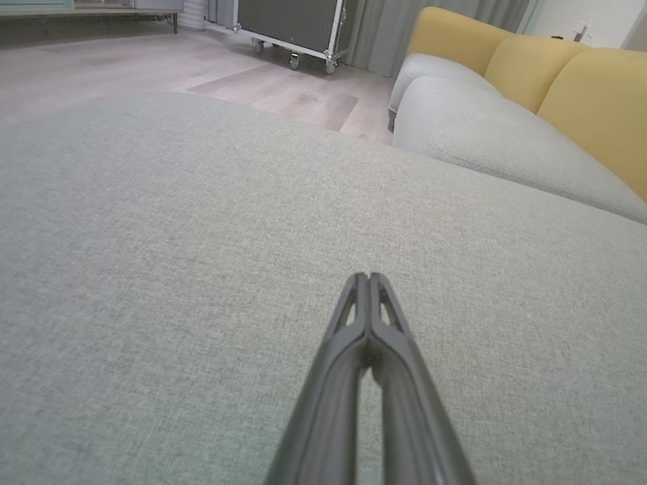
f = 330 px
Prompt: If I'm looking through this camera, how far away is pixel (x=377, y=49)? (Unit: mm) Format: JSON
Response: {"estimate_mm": 3254}

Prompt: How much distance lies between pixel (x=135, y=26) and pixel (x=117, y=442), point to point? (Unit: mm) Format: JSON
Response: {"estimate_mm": 3102}

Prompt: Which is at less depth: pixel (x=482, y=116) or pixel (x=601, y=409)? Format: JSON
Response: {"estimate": "pixel (x=601, y=409)"}

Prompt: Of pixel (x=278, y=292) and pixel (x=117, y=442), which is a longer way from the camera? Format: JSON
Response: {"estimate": "pixel (x=278, y=292)"}

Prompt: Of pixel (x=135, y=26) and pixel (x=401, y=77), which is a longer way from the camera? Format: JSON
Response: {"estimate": "pixel (x=135, y=26)"}

